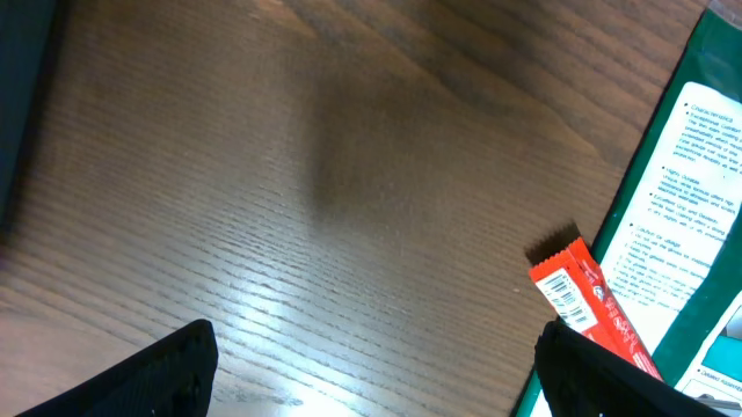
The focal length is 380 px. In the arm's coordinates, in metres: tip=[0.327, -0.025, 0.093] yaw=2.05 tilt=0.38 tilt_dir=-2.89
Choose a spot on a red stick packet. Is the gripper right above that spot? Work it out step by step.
Red stick packet: at (568, 277)
Where the gripper would land: (355, 257)
Error right in the picture: about 0.108 m
Error up in the picture: about -0.007 m
Picture right, in the arm's axes = (cos(yaw), sin(yaw)) = (cos(2.05), sin(2.05)) = (-0.461, 0.887)
Picture up, in the arm's axes = (-sin(yaw), cos(yaw)) = (-0.887, -0.461)
Move = error right * picture right + error up * picture up = 0.108 * (-0.461, 0.887) + (-0.007) * (-0.887, -0.461) = (-0.044, 0.099) m
Target = tip + move = (0.327, -0.025) + (-0.044, 0.099) = (0.283, 0.074) m
Length of the move = sqrt((-0.044)^2 + 0.099^2) = 0.108 m
Lined up (within 0.02 m)? 0.108 >= 0.02, so no
